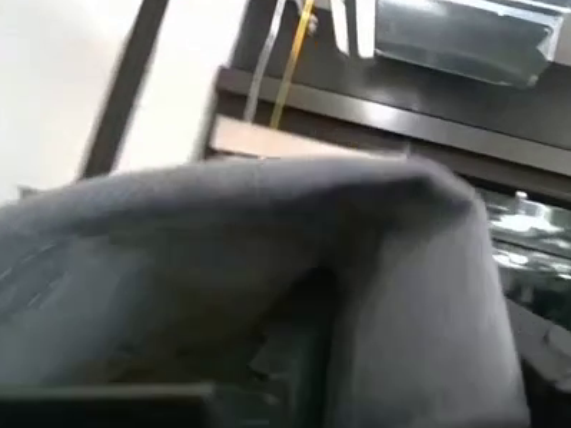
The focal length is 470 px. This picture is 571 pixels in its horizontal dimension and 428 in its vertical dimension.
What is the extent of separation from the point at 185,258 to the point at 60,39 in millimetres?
3555

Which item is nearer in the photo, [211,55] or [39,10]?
[39,10]

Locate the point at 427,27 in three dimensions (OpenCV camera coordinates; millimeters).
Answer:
(827, -1086, 2586)

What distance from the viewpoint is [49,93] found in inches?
124.26

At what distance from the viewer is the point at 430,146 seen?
3.28m

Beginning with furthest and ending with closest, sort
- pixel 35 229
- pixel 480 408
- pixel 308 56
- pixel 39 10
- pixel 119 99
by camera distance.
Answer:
1. pixel 308 56
2. pixel 39 10
3. pixel 119 99
4. pixel 35 229
5. pixel 480 408

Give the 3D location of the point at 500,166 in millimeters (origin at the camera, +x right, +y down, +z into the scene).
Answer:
(1582, -347, 3222)

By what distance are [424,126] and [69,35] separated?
245.7 centimetres

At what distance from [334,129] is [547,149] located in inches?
61.63

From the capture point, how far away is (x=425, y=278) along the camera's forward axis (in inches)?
2.86

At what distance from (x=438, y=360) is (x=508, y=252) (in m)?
4.02

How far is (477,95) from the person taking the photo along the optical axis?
3.17 metres

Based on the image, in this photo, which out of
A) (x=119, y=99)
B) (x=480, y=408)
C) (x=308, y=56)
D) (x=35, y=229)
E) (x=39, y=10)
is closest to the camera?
(x=480, y=408)

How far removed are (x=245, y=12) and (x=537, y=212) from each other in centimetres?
281.6

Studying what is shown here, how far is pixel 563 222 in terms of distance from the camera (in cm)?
351.7

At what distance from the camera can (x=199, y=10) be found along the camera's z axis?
11.705ft

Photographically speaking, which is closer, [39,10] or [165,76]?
[39,10]

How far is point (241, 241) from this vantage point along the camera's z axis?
0.292 ft

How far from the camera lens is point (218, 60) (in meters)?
3.57

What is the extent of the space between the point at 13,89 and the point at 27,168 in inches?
19.05

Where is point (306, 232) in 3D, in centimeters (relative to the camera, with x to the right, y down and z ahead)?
(0.4, 0.3, 8.7)

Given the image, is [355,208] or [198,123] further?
[198,123]

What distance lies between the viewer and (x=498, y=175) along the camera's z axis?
126.96 inches
